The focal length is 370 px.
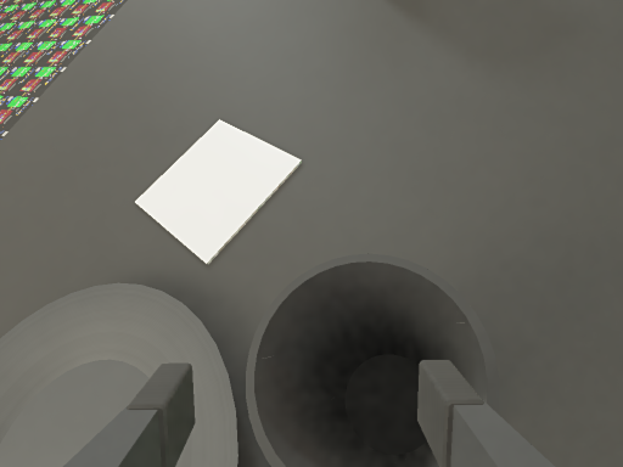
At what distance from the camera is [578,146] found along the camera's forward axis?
0.231 metres

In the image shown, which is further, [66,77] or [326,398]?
[66,77]

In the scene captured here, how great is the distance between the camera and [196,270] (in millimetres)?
265

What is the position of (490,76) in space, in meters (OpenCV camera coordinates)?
(0.136, -0.120, 0.280)

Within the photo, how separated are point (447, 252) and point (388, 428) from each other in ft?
0.337

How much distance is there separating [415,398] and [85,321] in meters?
0.219

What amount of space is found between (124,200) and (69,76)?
277mm

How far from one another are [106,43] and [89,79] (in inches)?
3.03

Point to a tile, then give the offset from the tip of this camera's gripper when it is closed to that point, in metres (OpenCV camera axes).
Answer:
(217, 187), offset (-0.075, -0.076, 0.207)

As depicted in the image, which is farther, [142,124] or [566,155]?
[142,124]

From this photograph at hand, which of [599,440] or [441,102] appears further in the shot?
[441,102]

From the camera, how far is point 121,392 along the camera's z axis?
0.229 meters

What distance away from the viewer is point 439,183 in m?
0.245

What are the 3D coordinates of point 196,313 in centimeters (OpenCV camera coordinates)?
(-7.7, 5.3, 24.7)

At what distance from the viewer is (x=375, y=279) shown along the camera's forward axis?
5.29 inches

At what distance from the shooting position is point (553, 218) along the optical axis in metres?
0.213

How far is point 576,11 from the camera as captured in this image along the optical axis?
0.289 m

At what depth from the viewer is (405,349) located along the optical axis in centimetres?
18.3
